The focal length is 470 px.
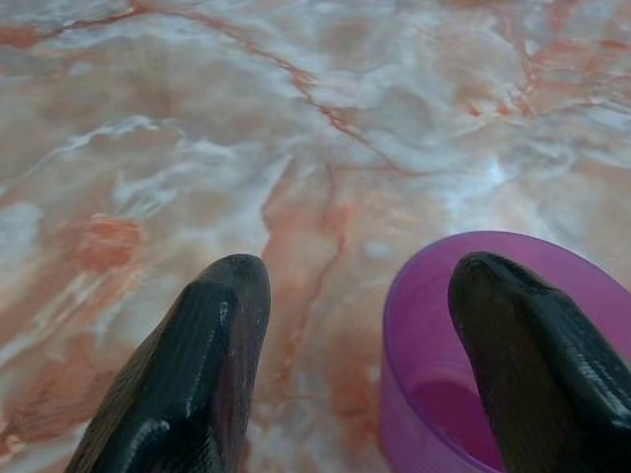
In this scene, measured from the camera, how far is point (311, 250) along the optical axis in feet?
0.814

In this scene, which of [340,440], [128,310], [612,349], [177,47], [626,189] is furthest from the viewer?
[177,47]

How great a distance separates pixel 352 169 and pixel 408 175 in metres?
0.035

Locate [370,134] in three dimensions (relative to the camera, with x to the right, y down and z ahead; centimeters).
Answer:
(3.9, -7.0, 32.0)

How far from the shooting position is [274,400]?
0.192 m

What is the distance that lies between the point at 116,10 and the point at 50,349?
1.197 feet

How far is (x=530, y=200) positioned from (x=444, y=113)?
9.8 centimetres

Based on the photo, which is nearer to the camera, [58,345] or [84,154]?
[58,345]

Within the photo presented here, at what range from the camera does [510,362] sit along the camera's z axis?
0.252 ft

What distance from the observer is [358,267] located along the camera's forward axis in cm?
24.0

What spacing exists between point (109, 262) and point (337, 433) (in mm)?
144

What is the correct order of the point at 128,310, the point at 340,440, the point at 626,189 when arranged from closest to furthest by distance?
1. the point at 340,440
2. the point at 128,310
3. the point at 626,189

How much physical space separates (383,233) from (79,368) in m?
0.161

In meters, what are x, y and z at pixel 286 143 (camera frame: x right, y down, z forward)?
(-0.019, -0.062, 0.311)

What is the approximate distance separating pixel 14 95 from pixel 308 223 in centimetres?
25.2

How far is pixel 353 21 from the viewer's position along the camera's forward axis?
1.446 ft

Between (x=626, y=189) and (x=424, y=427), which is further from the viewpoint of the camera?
(x=626, y=189)

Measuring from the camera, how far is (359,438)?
0.601 ft

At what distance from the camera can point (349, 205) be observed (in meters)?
0.272

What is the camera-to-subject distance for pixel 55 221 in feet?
0.854

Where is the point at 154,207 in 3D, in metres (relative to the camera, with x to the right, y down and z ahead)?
(-0.091, -0.017, 0.269)

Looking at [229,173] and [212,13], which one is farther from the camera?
[212,13]

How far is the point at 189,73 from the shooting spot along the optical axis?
370mm
